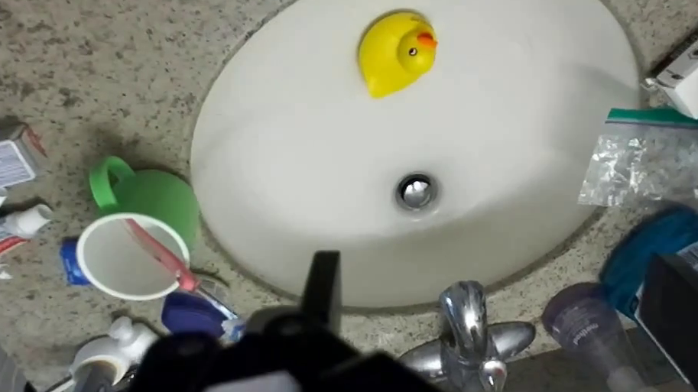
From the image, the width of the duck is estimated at 0.067 m.
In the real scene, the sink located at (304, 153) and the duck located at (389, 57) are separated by 0.116 m, point to point.
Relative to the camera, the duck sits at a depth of 0.469 m.
